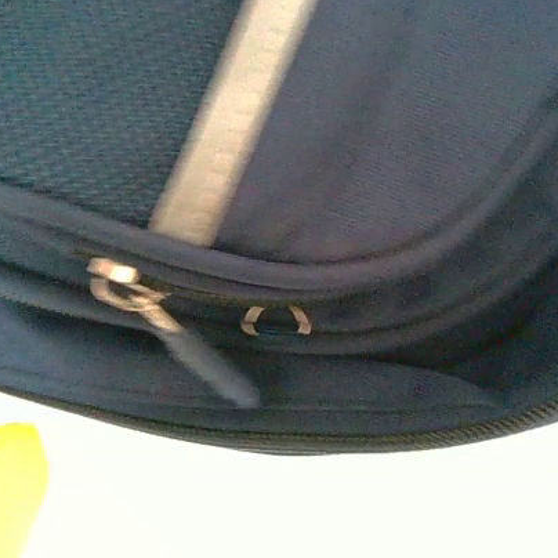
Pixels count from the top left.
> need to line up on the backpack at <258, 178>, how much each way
left by 1.0cm; up by 3.9cm
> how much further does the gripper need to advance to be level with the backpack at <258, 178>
roughly 2.9cm
